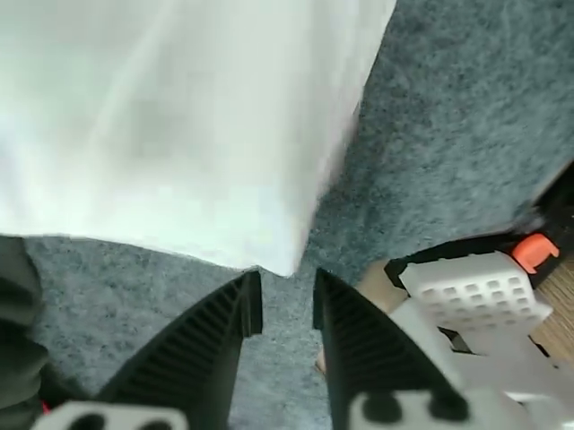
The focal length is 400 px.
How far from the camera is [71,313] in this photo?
18.4cm

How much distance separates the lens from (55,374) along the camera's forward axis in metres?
0.199

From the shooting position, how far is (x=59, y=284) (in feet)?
0.569

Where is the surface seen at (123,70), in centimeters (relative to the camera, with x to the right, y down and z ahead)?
(-5.2, -4.7, 13.1)

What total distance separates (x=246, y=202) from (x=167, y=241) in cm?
3.6

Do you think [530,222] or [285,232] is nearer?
[285,232]

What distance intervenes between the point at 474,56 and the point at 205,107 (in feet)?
0.323

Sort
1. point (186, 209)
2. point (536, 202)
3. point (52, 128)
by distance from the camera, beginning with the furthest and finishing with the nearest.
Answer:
point (536, 202) → point (186, 209) → point (52, 128)

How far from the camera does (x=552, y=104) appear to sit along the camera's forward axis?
0.162m

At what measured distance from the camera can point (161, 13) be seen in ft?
0.411

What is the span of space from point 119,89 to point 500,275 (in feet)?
0.577

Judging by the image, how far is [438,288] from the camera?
0.184m

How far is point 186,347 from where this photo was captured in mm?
97

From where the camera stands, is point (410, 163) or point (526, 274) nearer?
point (410, 163)

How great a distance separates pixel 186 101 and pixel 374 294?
0.430ft

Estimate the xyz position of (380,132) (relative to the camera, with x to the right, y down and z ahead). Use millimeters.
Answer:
(37, -33, 158)

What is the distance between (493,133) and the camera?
0.542 feet

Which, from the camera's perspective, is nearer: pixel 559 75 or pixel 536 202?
pixel 559 75

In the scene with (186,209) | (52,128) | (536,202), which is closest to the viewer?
(52,128)

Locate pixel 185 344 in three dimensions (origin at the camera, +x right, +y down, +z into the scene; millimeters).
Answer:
(-24, 31, 98)

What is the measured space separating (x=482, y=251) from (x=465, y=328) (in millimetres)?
39

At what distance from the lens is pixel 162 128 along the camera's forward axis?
0.142 meters

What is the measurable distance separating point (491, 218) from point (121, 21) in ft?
0.561
